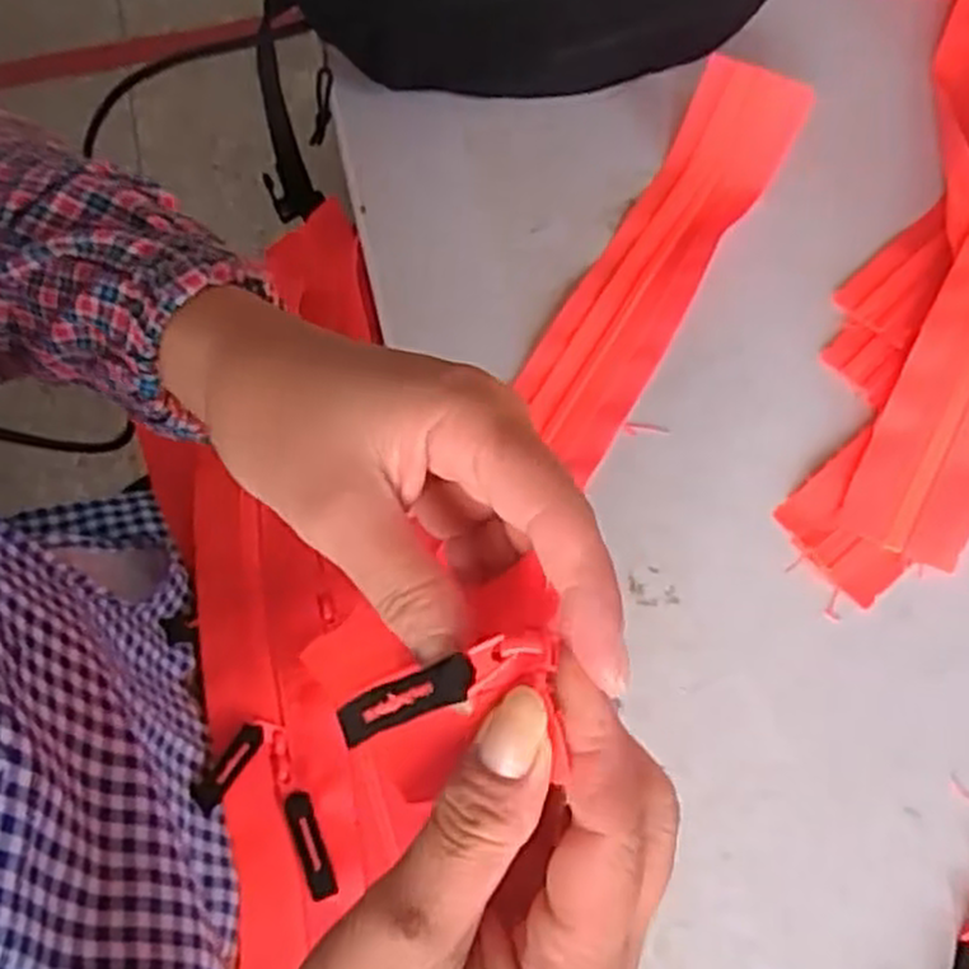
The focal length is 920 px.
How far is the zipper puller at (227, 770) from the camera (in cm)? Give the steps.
Endpoints: (261, 726), (197, 804)
Physical size ≈ 4.4 cm
Size in pixels = √((261 - 197)² + (804 - 726)²) = 101 px
Depth = focal length × physical size / size in pixels = 920 × 4.4 / 101 = 40.1 cm
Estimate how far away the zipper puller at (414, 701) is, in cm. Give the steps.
Endpoints: (340, 727), (474, 671)
Physical size ≈ 3.7 cm
Size in pixels = √((474 - 340)² + (727 - 671)²) = 145 px
Depth = focal length × physical size / size in pixels = 920 × 3.7 / 145 = 23.5 cm
